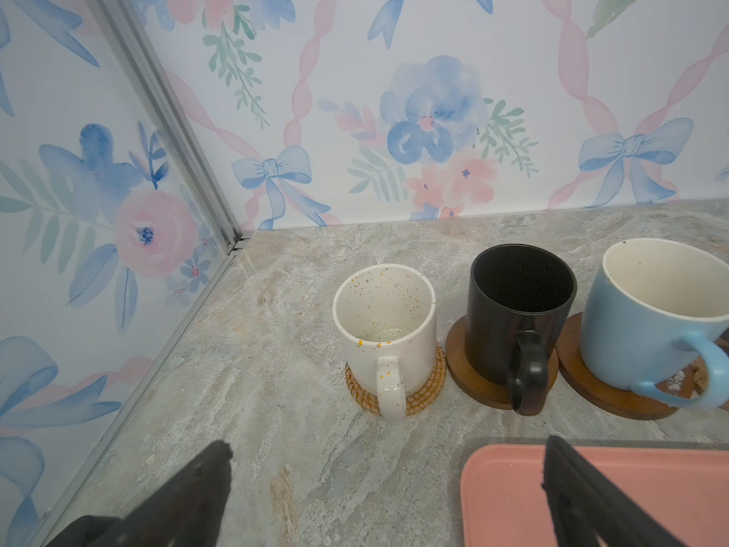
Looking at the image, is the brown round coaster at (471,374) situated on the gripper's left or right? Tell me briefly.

Confirmed: right.

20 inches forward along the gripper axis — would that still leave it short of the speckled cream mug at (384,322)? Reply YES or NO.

NO.

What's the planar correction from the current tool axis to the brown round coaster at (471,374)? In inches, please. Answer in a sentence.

Go 3.5 inches to the right and 5.0 inches down.

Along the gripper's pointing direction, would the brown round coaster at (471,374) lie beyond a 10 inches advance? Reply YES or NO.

NO.

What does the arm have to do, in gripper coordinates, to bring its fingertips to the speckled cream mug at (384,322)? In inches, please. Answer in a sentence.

Measured from the fingertips in gripper coordinates, the speckled cream mug at (384,322) lies 0.1 inches to the right, 4.1 inches down and 8.6 inches forward.

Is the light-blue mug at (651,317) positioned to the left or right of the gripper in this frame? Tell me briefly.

Easy: right.

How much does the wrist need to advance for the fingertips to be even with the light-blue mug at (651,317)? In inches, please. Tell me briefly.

4.3 inches ahead.

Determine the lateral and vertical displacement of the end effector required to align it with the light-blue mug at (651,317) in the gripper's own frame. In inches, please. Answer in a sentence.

The sideways and vertical offset from the gripper's axis to the light-blue mug at (651,317) is 7.1 inches to the right and 1.1 inches down.

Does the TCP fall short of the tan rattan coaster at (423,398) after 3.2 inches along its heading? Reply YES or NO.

YES.

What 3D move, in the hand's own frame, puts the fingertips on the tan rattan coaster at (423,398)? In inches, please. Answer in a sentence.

In the end effector's own frame, reaching the tan rattan coaster at (423,398) takes a move of 1.6 inches to the right, 5.6 inches down and 6.0 inches forward.

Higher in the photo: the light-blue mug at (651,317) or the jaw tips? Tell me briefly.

In the photo, the light-blue mug at (651,317) appears higher than the jaw tips.

